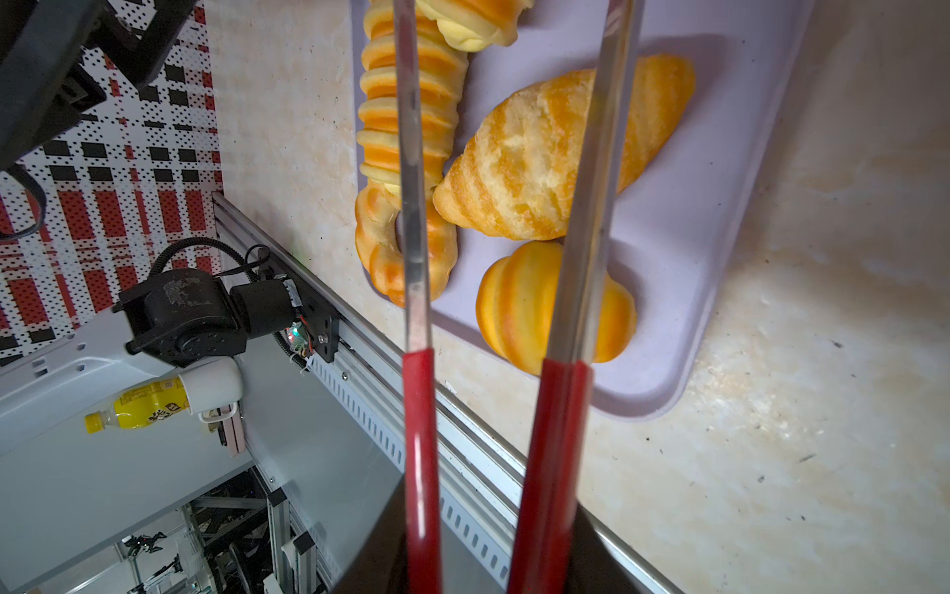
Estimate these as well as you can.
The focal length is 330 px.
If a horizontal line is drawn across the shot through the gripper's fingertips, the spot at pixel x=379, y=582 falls below it.
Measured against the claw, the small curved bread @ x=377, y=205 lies left.
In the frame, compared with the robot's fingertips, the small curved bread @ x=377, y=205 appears higher.
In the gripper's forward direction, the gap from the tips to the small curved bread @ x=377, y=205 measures 195mm.
